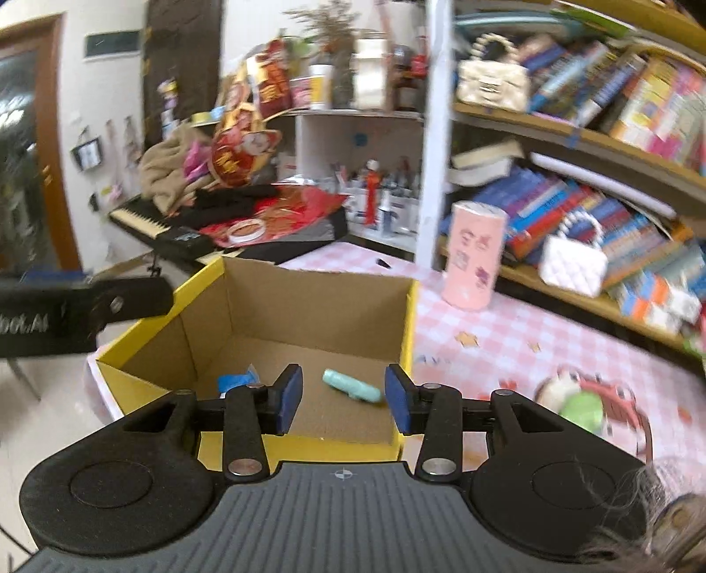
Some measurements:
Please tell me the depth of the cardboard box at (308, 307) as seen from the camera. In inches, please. 15.1 in.
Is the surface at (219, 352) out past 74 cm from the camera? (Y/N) N.
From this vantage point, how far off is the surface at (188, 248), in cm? 61.8 cm.
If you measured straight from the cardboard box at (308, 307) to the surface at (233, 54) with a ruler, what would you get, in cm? 139.2 cm.
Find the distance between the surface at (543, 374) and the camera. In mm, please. 371 mm.
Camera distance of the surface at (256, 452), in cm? 6.1 cm.
